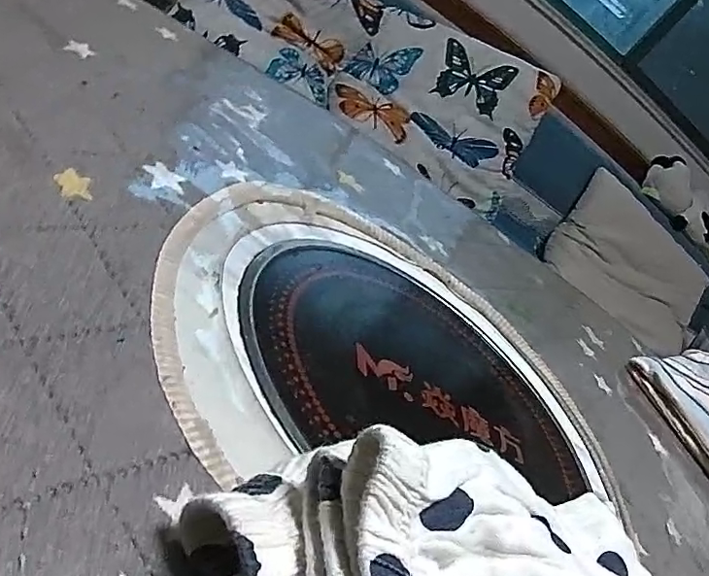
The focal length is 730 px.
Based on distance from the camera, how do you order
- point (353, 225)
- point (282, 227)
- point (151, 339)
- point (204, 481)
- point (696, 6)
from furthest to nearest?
point (696, 6) → point (353, 225) → point (282, 227) → point (151, 339) → point (204, 481)

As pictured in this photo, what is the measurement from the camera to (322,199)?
46.4cm

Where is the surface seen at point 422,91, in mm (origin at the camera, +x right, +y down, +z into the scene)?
(184, -548, 1946)

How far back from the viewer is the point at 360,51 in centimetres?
188.4

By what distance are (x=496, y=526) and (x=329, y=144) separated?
0.395m

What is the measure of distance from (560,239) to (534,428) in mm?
1862

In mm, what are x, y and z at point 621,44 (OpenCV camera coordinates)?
(1120, -1093, 2842)

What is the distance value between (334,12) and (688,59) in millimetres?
1815

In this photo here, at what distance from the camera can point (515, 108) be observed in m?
2.011

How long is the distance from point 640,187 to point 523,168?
51.7cm

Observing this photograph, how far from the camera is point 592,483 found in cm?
41.7

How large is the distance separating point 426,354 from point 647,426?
10.67 inches

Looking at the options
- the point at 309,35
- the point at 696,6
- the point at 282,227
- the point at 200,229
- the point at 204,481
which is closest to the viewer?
the point at 204,481

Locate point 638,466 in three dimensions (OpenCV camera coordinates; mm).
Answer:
(206, 121, 480)

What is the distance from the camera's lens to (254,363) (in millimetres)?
290

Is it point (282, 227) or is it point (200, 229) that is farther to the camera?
point (282, 227)

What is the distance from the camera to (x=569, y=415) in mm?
465

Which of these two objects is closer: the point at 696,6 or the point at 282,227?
the point at 282,227

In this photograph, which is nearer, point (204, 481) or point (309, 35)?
point (204, 481)

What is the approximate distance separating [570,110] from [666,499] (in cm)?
234.9

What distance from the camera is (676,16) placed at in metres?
2.746

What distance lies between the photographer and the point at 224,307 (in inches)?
12.09

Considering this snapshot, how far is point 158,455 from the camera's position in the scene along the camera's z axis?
0.707ft
